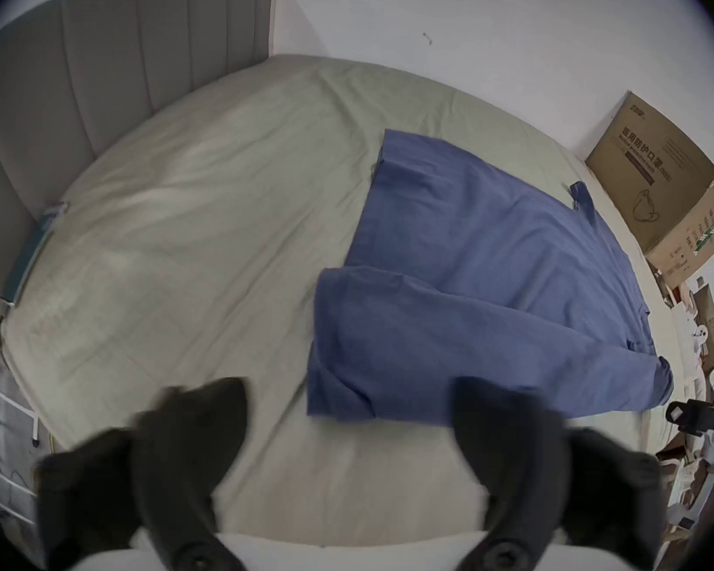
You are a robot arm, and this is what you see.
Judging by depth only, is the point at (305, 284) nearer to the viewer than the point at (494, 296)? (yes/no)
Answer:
yes
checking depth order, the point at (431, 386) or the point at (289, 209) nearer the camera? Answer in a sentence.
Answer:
The closer one is the point at (431, 386).
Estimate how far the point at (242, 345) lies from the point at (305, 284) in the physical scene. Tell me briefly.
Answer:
Looks like 65 millimeters.
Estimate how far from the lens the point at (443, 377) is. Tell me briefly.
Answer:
Depth: 157 millimeters.
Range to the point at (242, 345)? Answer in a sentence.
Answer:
It's roughly 156 millimeters from the lens.
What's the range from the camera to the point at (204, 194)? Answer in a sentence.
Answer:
The camera is 217 millimeters from the point at (204, 194).
